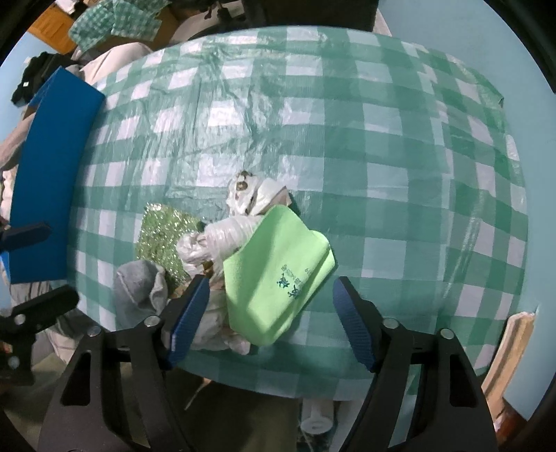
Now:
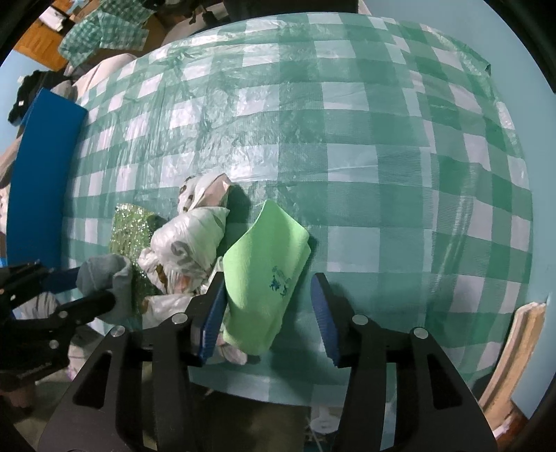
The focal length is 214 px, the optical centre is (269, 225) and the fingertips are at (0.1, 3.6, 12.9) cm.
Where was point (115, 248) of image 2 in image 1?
[145, 251]
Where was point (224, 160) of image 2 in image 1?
[270, 167]
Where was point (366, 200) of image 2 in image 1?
[397, 217]
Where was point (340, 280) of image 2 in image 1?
[371, 285]
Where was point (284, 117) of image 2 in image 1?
[329, 133]
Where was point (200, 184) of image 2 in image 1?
[263, 188]
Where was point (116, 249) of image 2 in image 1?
[146, 252]
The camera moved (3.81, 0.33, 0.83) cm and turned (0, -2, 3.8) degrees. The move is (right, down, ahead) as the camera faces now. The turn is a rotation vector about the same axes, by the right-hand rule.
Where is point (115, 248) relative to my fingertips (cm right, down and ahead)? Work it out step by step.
Match in image 1: (145, 251)
Lens distortion: too large to triangulate
Estimated depth ≈ 16.7 cm
Right of the camera ≈ -14.8 cm
Down from the camera ≈ 2.2 cm
From the fingertips = (right, down, depth) - fingertips = (-14.8, 2.2, 16.7) - (0.1, 3.6, 12.9) = (-14.9, -1.4, 3.8) cm
Is that point where the fingertips would close? no
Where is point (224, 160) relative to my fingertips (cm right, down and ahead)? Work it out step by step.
Match in image 1: (270, 167)
Lens distortion: small
With the camera's turn undone = (270, 167) rotated by (0, 2, -3.8) degrees = (274, 167)
Disparity in x = 274 - 224 = 50 px
Pixels from centre = 274 - 269 = 5 px
Depth = (focal length * move right - pixels from centre * move ahead) / disparity = (214 * 3.81 - 5 * 0.83) / 50 = (815.34 - 4.15) / 50 = 811.19 / 50 = 16.2 cm
Right of the camera ≈ -3.5 cm
Down from the camera ≈ -5.1 cm
From the fingertips = (right, down, depth) - fingertips = (-3.5, -5.1, 16.2) - (0.1, 3.6, 12.9) = (-3.6, -8.7, 3.3) cm
Is that point where the fingertips would close? no
